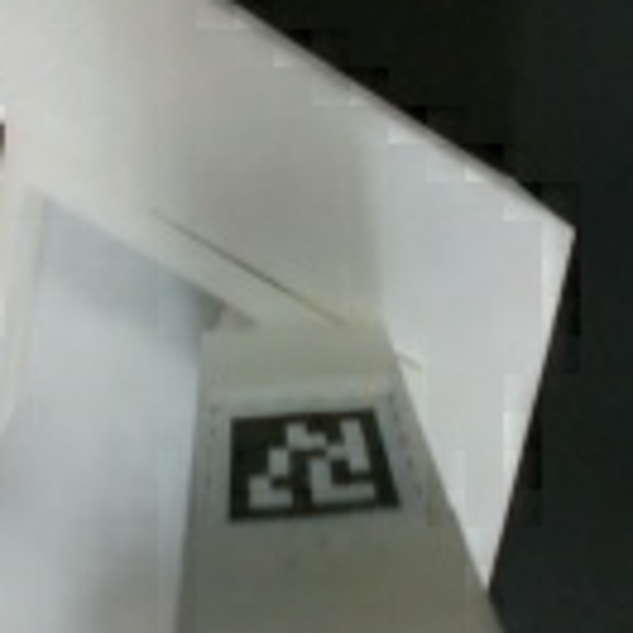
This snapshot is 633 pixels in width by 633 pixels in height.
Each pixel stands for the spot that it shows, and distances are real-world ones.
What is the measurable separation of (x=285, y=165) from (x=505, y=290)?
0.132ft

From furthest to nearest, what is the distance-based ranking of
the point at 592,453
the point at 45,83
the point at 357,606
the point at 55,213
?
the point at 592,453 → the point at 55,213 → the point at 45,83 → the point at 357,606

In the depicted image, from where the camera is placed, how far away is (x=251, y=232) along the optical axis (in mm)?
126

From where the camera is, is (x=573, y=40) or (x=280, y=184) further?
(x=573, y=40)

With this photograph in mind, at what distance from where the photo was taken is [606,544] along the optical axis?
174mm

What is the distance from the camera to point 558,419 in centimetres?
16.8

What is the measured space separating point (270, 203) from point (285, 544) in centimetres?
5.3

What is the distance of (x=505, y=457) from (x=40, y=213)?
8.9 centimetres

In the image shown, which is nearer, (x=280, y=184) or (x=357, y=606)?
(x=357, y=606)

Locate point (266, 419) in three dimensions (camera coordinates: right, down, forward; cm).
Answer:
(-0.6, 0.7, 9.5)

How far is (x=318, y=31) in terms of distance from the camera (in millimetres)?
149

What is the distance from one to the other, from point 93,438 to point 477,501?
77 mm

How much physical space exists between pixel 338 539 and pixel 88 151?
6.3 centimetres

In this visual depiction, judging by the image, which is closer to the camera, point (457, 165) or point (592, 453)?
point (457, 165)

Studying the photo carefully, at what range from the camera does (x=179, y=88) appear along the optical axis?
0.121m

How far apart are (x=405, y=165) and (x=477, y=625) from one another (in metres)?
0.063

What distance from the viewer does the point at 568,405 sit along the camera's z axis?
6.61 inches

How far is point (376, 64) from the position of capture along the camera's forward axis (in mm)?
152

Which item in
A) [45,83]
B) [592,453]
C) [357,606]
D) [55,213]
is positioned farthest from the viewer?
[592,453]

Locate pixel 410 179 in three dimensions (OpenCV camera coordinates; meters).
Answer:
(0.016, -0.013, 0.128)

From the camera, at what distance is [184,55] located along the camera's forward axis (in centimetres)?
12.0

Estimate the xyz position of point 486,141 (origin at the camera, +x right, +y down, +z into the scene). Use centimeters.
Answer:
(3.5, -2.0, 15.7)

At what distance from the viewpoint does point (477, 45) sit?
154mm
